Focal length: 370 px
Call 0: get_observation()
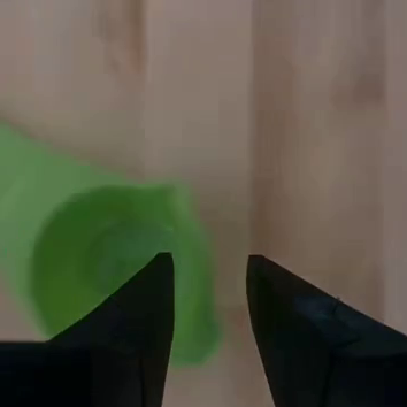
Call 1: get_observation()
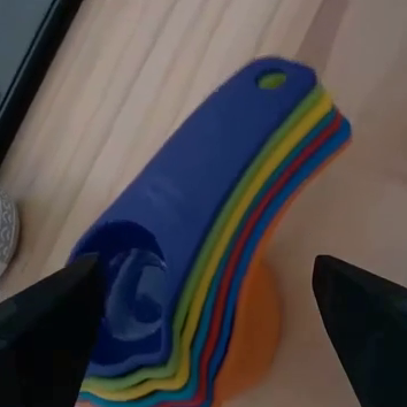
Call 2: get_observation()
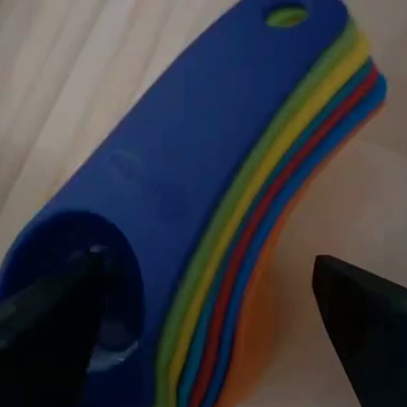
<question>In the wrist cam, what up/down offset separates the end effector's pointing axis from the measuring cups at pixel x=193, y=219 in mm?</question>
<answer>Up 26 millimeters</answer>
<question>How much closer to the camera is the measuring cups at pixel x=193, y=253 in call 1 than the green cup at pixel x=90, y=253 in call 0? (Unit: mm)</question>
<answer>26 millimeters</answer>
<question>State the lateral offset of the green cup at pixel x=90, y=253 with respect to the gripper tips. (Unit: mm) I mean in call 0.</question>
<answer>Left 46 millimeters</answer>
